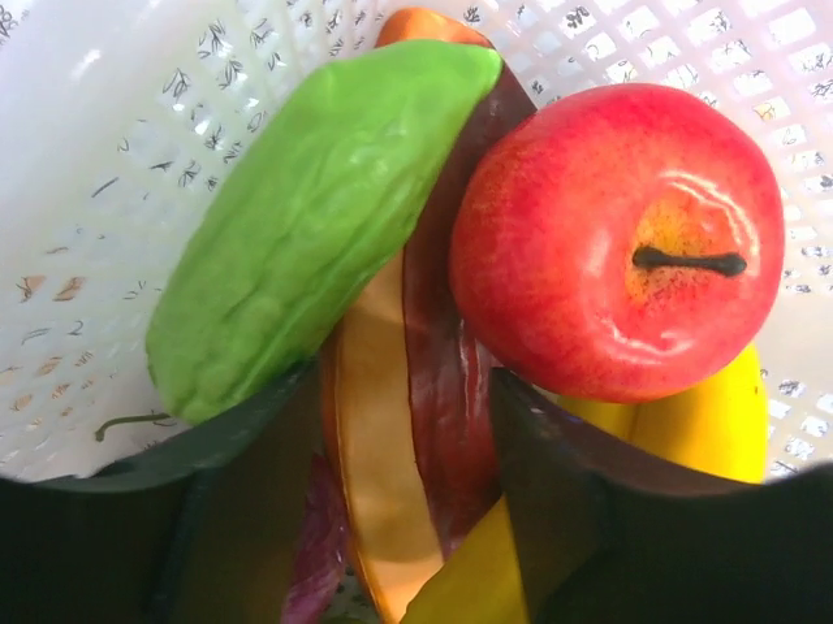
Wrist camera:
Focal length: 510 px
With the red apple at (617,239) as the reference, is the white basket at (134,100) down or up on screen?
up

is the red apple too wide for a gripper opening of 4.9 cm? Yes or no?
Yes.

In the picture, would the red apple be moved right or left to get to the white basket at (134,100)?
left

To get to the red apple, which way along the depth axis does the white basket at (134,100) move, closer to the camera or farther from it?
closer

